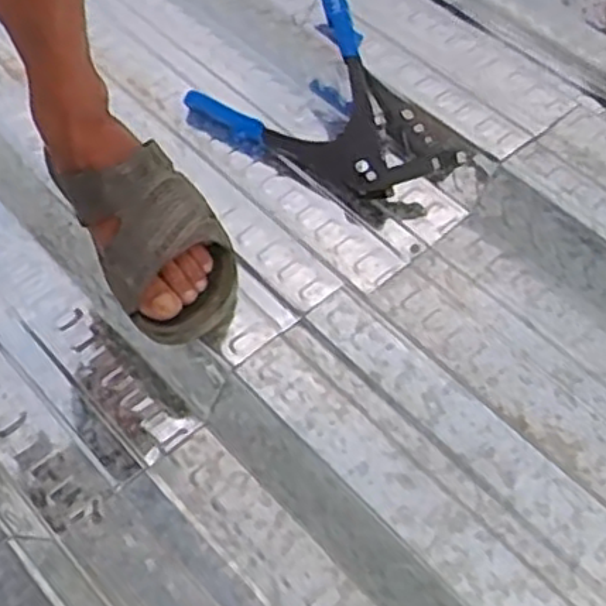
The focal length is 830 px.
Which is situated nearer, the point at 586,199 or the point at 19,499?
the point at 19,499

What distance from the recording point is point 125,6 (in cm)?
99.9

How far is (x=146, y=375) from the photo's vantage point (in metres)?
0.70

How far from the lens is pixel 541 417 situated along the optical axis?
0.70 meters

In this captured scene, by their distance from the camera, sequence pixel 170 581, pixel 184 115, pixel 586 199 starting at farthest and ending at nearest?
pixel 184 115, pixel 586 199, pixel 170 581

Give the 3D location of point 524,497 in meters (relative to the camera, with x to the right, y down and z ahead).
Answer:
(0.160, 0.141, 0.606)

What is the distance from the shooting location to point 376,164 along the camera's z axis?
803mm

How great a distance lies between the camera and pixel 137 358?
0.71 m

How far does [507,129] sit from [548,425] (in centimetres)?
29.7

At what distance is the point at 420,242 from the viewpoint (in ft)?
2.64

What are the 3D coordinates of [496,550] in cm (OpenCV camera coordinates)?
(13.4, 17.2, 58.2)

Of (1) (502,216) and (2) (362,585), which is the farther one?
(1) (502,216)

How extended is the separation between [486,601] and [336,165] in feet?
1.47

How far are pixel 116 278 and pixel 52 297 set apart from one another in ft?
0.35

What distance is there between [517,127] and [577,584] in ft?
1.44

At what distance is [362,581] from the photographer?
608mm

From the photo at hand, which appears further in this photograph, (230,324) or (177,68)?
(177,68)

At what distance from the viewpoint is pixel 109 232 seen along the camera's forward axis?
2.187 ft

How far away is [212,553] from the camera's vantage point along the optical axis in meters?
0.62

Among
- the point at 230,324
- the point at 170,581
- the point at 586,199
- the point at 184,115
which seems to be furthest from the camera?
the point at 184,115

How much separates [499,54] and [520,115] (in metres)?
0.13

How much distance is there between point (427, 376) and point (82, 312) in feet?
1.01

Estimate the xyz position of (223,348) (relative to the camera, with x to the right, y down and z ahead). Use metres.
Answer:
(-0.063, 0.036, 0.661)
